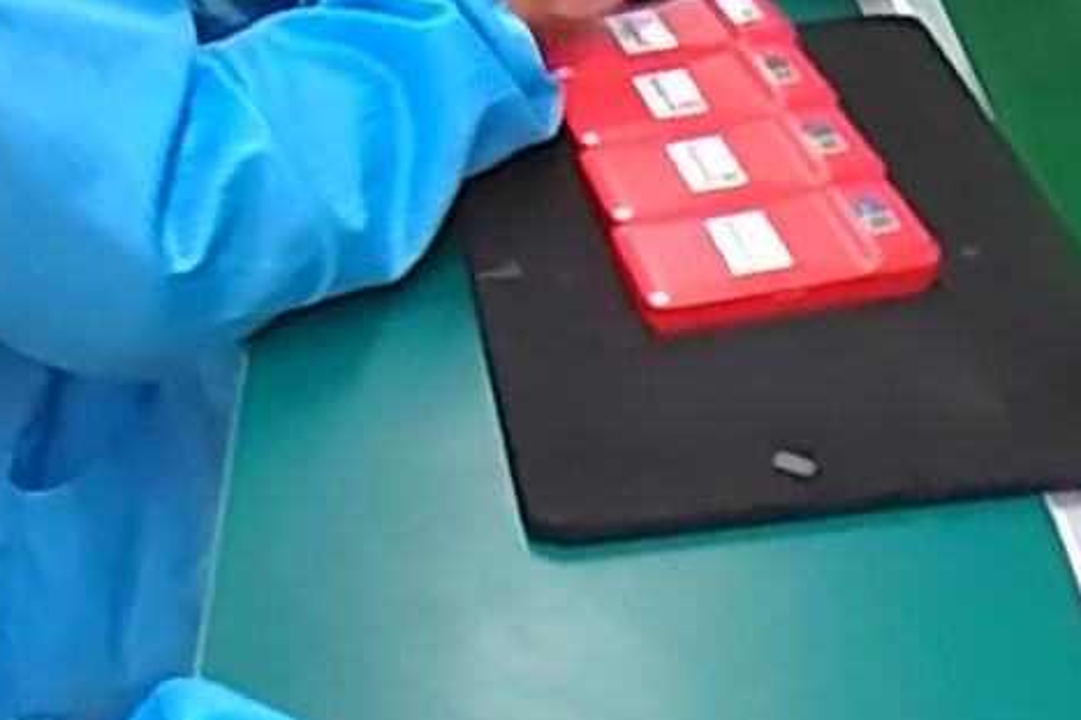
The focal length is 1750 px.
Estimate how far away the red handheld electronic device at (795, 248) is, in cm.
71.9
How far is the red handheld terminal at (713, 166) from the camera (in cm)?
76.7
